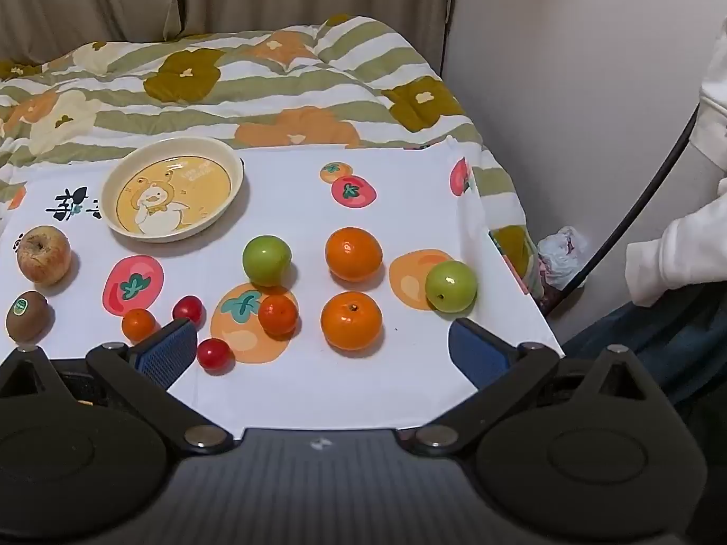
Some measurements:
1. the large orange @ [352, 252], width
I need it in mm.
I'd put it at 59mm.
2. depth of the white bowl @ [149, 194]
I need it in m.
0.502m.
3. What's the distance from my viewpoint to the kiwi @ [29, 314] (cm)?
Somewhere near 33.9cm.
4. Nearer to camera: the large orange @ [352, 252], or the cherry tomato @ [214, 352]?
I'd say the cherry tomato.
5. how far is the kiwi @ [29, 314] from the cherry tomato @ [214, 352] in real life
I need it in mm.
It comes to 222mm.
